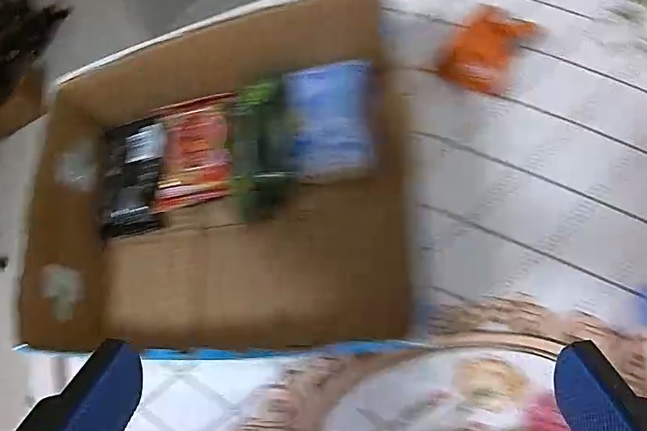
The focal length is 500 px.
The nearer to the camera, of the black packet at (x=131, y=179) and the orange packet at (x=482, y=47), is the orange packet.
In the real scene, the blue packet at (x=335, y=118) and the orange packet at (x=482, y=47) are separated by 5.3 inches, point to point.
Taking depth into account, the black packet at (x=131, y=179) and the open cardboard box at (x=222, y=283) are 5.6 inches apart.
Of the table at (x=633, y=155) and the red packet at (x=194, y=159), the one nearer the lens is the table.
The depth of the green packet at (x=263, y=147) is 15.8 inches.
